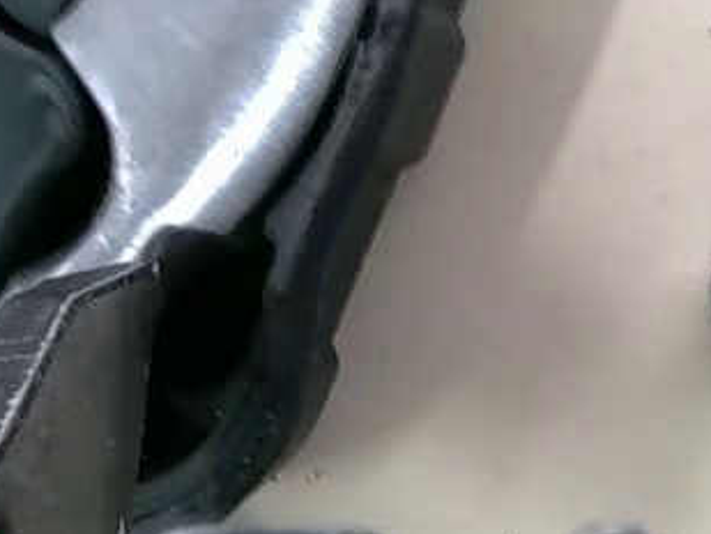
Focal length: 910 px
In the actual world, the spot at <201, 148> is how far from the spot at <67, 325>?
=> About 36 millimeters
Check which of the spot at <83, 10> and the spot at <67, 325> is farther from the camera.
=> The spot at <83, 10>
Pick the nearer of the spot at <31, 525> and the spot at <201, 148>.
=> The spot at <31, 525>
How far is the spot at <242, 12> from where the picture was taken?
=> About 102 millimeters
what is distance of the spot at <196, 247> to the camera
=> About 107 millimeters
I want to know how far the spot at <523, 194> is from the camera.
=> About 113 millimeters
